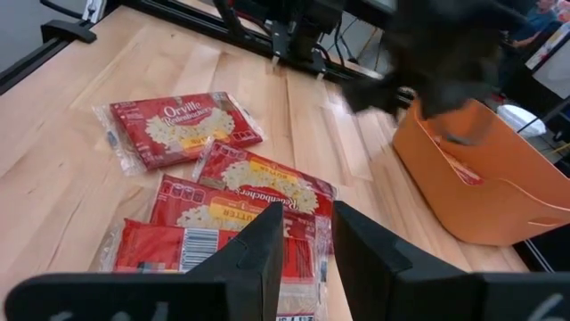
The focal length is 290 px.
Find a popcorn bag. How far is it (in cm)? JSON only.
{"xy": [161, 128], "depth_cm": 33.2}
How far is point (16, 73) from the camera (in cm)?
32.8
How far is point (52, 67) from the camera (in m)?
0.36
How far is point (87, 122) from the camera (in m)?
0.32
